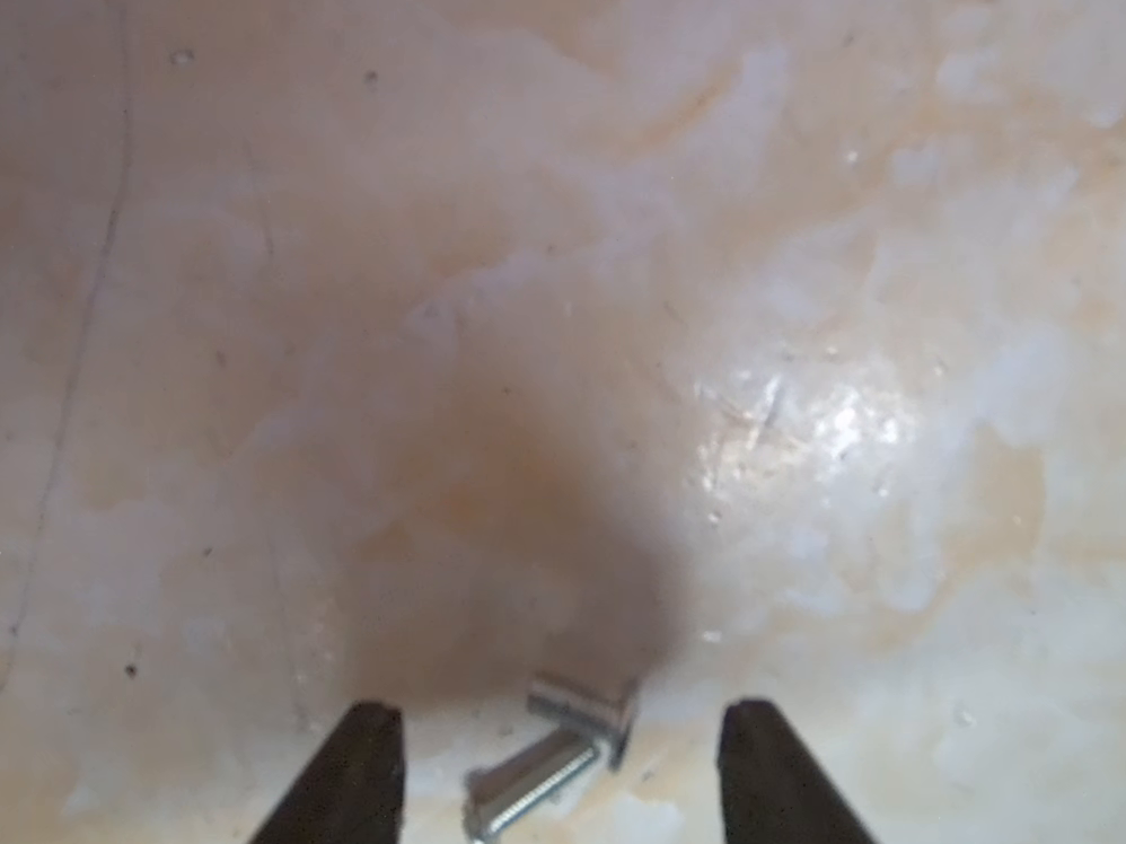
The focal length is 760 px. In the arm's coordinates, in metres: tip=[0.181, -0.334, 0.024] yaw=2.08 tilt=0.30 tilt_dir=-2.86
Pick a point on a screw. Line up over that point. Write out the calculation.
Screw: pixel (508, 790)
Spot straight below the gripper: (544, 665)
Gap right in the picture ≈ -0.006 m
Gap up in the picture ≈ -0.019 m
Picture right, in the arm's axes = (cos(yaw), sin(yaw)) = (cos(2.08), sin(2.08)) = (-0.487, 0.873)
Picture up, in the arm's axes = (-sin(yaw), cos(yaw)) = (-0.873, -0.487)
Move = gap right × picture right + gap up × picture up = -0.006 × (-0.487, 0.873) + (-0.019) × (-0.873, -0.487) = (0.020, 0.004) m
New position = tip + move = (0.181, -0.334) + (0.020, 0.004) = (0.201, -0.330) m
Length of the move = √(0.020² + 0.004²) = 0.02040 m
Lined up before the move (within 0.02 m)? 0.02040 ≥ 0.02, so no
